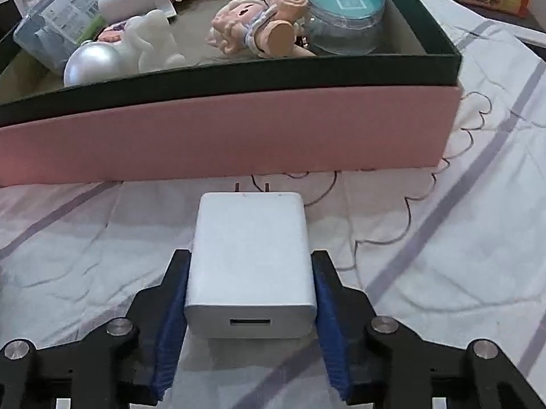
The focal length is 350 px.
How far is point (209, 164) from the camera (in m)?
0.159
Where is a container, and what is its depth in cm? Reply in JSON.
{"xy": [63, 20], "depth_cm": 23.1}
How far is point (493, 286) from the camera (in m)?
0.109
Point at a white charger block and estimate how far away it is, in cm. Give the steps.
Pixel: (250, 272)
Opposite edges: (190, 265), (311, 265)
Size in the image = 311 − 190 = 121 px
True size ≈ 3.8 cm
Depth = focal length × true size ÷ size in the image = 350 × 3.8 ÷ 121 = 11.0 cm
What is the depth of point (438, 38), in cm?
12.4
